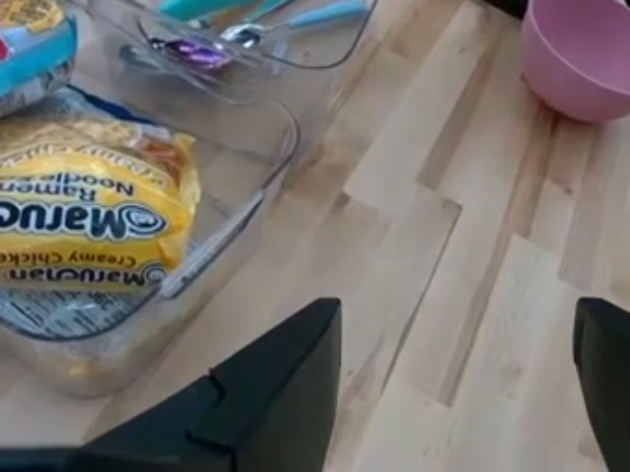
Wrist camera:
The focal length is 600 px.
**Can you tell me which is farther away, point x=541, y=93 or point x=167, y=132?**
Point x=541, y=93.

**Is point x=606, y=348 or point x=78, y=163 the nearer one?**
Point x=606, y=348.

